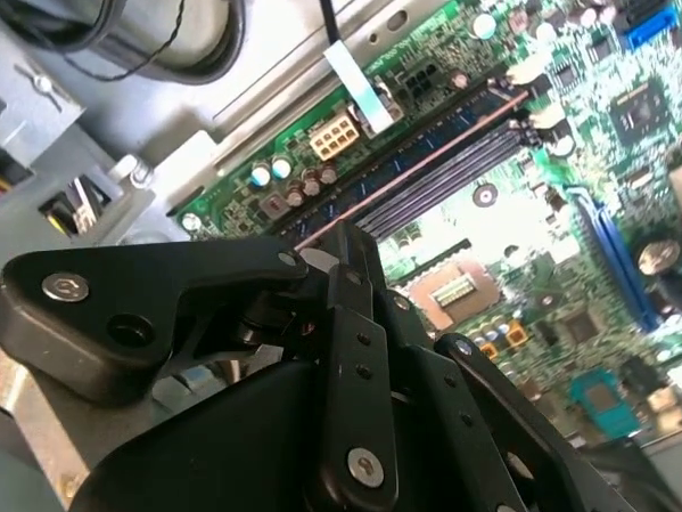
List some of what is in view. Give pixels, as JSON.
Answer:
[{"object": "ram", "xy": [437, 162]}]

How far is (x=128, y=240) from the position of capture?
0.221 m

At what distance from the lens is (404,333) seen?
0.108 m

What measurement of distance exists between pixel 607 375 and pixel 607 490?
0.217m

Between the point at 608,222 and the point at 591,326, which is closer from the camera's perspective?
the point at 608,222

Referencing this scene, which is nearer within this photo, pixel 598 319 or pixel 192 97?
pixel 192 97

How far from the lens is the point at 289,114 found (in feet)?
0.652

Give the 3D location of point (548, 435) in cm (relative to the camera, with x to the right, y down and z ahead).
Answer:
(4.4, 3.8, 9.4)

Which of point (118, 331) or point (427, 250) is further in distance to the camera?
point (427, 250)

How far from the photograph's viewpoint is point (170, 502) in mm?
53

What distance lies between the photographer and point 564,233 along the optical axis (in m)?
0.225

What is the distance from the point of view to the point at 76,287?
69 millimetres

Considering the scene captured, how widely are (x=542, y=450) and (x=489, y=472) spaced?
0.026m

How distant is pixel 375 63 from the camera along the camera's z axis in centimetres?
18.2

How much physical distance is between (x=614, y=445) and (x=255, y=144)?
0.232m

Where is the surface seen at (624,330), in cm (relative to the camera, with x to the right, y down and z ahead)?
(16.3, 4.3, 25.8)

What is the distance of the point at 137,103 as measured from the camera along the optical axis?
19.8 centimetres

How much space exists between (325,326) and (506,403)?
0.143 feet
